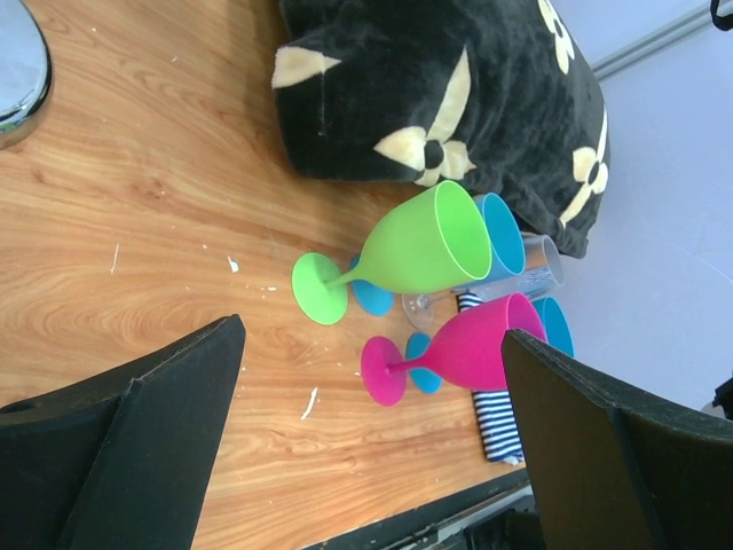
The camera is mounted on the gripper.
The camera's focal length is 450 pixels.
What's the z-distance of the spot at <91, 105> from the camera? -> It's roughly 32.1 cm from the lens.
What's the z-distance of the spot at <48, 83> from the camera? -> It's roughly 29.0 cm from the lens.
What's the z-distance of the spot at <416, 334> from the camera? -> It's roughly 55.4 cm from the lens.
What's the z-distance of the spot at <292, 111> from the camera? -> It's roughly 39.6 cm from the lens.
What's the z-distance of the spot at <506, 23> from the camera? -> It's roughly 44.5 cm from the lens.
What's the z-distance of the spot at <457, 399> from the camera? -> It's roughly 58.7 cm from the lens.
